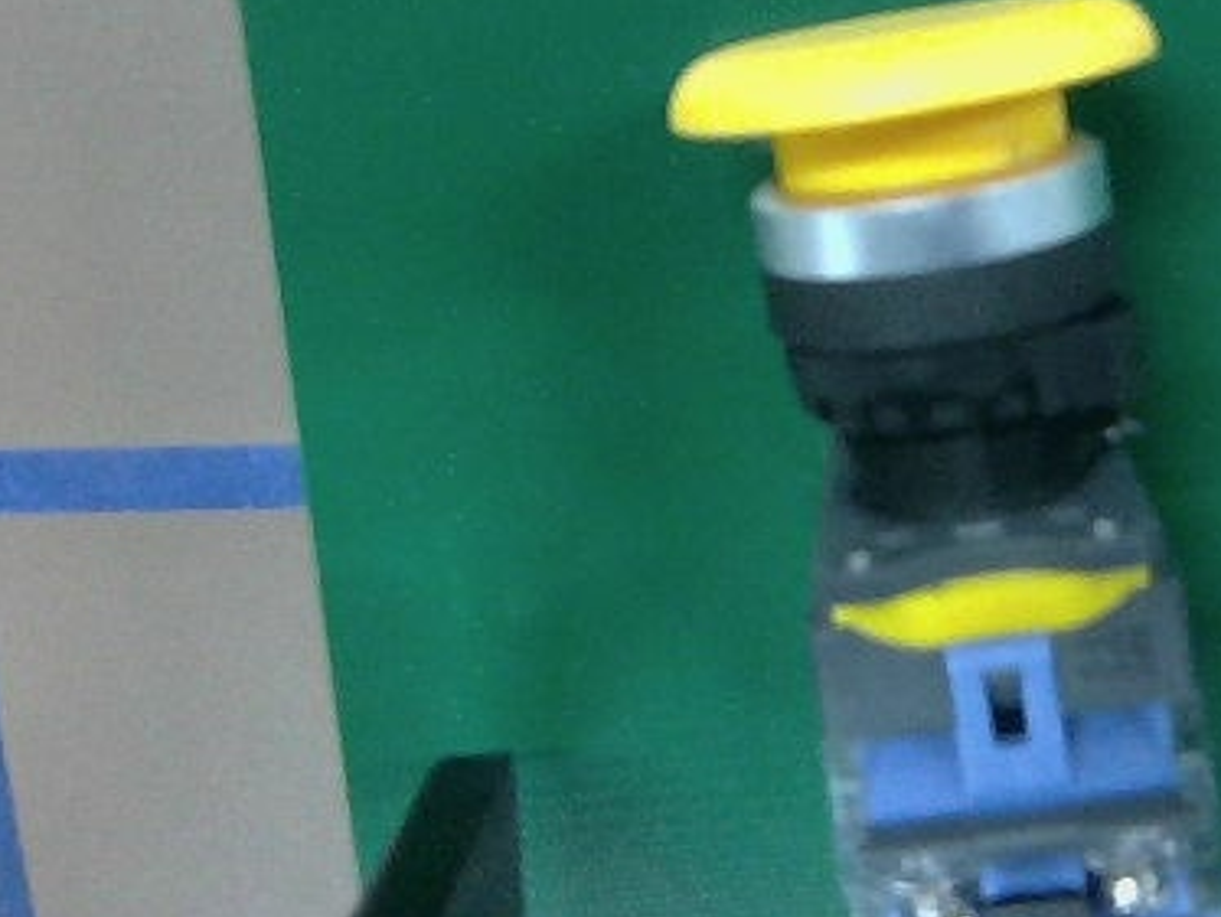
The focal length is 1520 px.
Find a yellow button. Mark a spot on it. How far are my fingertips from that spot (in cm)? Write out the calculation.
Where the fingertips would meet: pixel (940, 791), depth ≈ 16.0 cm
Yellow button: pixel (941, 96), depth ≈ 12.1 cm
Ahead = object depth - fingertip depth = 12.1 - 16.0 = -3.9 cm
Right of the fingertips ≈ -0.3 cm
Down from the fingertips ≈ -7.0 cm
Distance = sqrt(ahead^2 + right^2 + down^2) = sqrt((-3.9)^2 + (-0.3)^2 + (-7.0)^2) = 8.0 cm
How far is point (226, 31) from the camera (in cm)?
21.3
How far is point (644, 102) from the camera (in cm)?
14.0
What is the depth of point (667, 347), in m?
0.145
